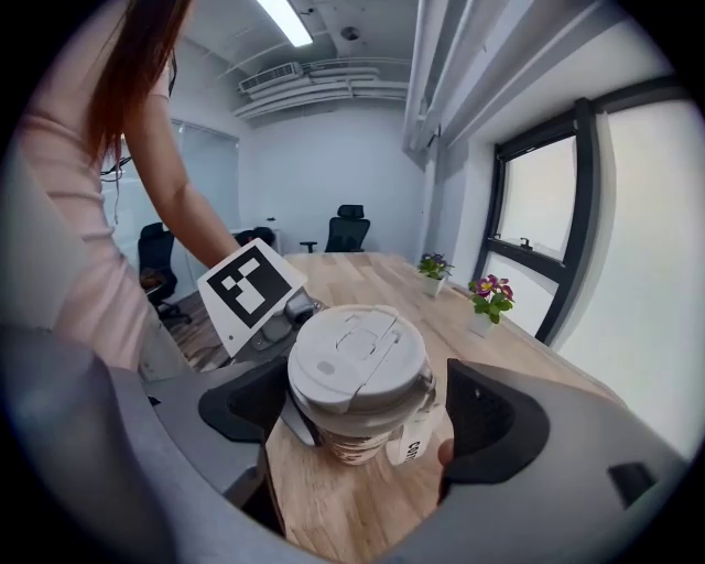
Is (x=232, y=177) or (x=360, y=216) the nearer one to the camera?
(x=360, y=216)

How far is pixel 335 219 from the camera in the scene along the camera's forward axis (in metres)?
2.03

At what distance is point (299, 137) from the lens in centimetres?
207.2

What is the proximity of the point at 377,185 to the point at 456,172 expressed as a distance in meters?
1.16

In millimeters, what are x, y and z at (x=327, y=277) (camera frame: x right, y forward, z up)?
(-136, 686, 14)

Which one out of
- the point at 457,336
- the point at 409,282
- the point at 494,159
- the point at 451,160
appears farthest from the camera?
the point at 451,160

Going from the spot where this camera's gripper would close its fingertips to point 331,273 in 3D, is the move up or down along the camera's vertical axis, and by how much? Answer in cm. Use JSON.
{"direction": "up", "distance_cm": 8.2}

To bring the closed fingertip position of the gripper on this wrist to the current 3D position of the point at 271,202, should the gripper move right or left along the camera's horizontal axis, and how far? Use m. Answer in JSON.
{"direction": "left", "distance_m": 1.516}

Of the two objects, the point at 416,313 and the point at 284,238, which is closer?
the point at 416,313

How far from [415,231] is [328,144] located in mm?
1882

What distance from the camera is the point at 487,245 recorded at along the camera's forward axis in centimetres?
127.3

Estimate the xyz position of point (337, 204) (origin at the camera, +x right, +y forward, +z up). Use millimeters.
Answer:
(-345, 2398, 1163)

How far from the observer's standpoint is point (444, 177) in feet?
5.74

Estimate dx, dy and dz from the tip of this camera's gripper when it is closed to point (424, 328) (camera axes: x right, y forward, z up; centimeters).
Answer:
(17.0, 29.1, -7.0)

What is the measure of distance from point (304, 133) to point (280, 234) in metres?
1.72

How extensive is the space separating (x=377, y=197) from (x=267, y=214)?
191.6cm

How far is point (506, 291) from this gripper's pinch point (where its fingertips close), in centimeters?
41.5

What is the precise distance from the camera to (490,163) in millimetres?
1037

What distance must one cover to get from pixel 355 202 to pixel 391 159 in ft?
2.71

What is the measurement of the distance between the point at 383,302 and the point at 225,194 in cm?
325.0

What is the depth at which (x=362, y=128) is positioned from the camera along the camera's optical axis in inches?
75.96

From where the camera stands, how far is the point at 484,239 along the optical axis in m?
1.28

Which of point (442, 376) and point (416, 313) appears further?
point (416, 313)

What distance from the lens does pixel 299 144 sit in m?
2.12

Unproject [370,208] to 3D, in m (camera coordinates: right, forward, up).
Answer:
(0.156, 2.354, 1.066)

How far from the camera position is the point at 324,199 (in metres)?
2.40

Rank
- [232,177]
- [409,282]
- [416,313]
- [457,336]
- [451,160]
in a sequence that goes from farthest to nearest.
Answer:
[232,177], [451,160], [409,282], [416,313], [457,336]
